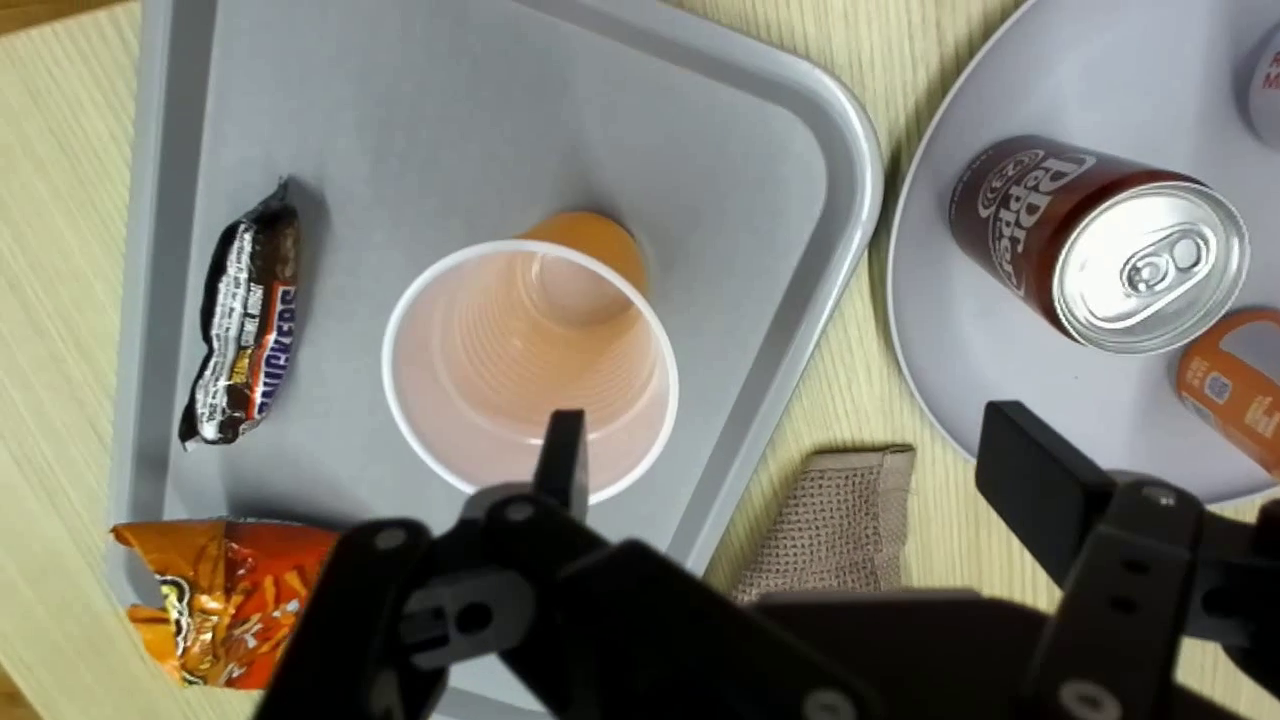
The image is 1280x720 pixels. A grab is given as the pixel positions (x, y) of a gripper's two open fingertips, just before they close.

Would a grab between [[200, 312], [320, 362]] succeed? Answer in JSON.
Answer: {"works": true}

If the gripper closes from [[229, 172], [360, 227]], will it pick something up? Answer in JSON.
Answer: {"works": false, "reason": "slips"}

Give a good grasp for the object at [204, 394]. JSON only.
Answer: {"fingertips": [[179, 322], [342, 359]]}

